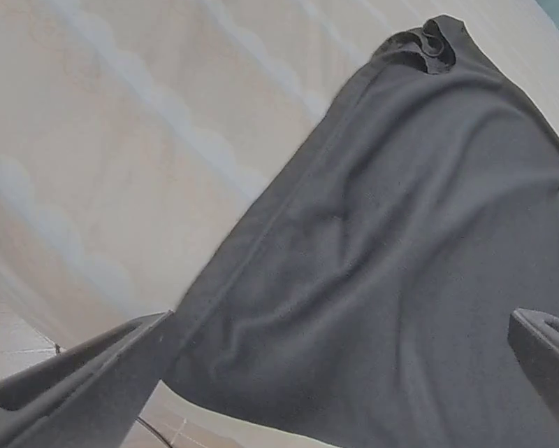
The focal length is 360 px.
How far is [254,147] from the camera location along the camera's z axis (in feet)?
0.613

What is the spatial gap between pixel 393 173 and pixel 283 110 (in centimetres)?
7.9

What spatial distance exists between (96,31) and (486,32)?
523 mm

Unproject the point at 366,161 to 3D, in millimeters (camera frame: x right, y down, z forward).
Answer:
(52, -37, 212)

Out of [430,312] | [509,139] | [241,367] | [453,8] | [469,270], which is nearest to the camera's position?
[241,367]

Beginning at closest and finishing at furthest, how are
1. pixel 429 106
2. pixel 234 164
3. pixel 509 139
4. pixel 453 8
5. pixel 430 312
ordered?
pixel 234 164, pixel 430 312, pixel 429 106, pixel 509 139, pixel 453 8

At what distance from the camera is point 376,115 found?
227 millimetres

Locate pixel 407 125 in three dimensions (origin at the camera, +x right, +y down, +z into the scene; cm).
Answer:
(9.0, -6.8, 23.9)

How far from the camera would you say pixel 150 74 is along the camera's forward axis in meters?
0.168

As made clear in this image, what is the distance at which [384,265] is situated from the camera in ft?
0.631

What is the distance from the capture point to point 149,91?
166 mm

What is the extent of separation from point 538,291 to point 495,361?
0.327 feet

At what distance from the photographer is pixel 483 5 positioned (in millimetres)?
484

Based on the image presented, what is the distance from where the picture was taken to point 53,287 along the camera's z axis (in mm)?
146

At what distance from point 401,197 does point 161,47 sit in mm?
164

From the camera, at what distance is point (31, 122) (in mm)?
136

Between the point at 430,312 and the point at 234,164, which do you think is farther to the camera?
the point at 430,312

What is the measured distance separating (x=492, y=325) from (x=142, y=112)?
252 millimetres

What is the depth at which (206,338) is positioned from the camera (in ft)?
0.484

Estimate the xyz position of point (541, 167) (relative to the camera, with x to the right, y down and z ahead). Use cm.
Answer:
(29.8, -5.3, 34.5)

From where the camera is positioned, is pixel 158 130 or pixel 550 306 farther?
pixel 550 306

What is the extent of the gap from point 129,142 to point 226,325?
8.9 centimetres
